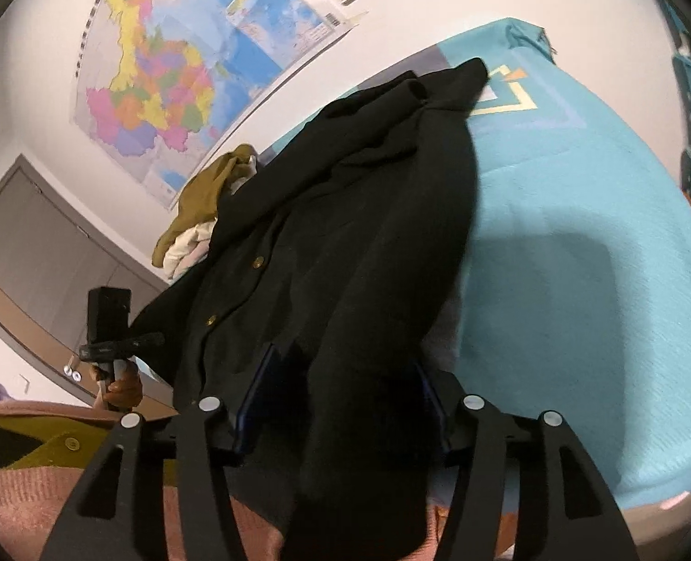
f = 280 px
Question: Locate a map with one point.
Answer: (189, 72)

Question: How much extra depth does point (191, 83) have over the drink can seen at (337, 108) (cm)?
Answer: I'd need a view that shows the drink can, and this one doesn't.

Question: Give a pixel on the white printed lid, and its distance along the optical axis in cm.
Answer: I can't answer that: there isn't a white printed lid in the photo.

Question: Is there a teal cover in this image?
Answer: Yes

